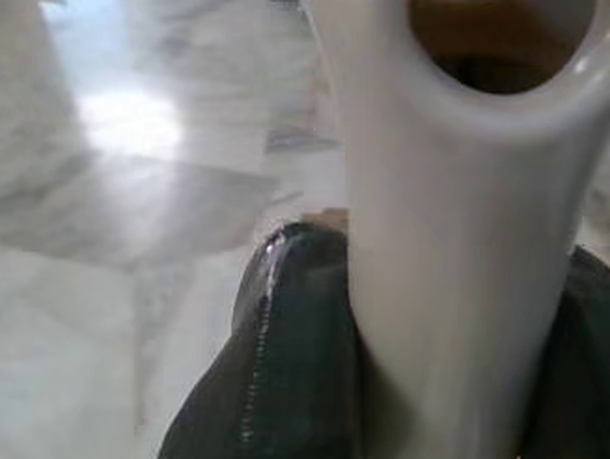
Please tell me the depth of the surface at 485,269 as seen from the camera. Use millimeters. 64 mm
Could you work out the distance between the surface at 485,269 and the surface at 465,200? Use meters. 0.007 m
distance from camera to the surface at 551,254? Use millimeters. 66 mm
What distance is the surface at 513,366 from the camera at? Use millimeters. 73 mm
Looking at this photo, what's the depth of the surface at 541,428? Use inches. 3.1 in
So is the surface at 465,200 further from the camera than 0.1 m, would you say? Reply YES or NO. NO
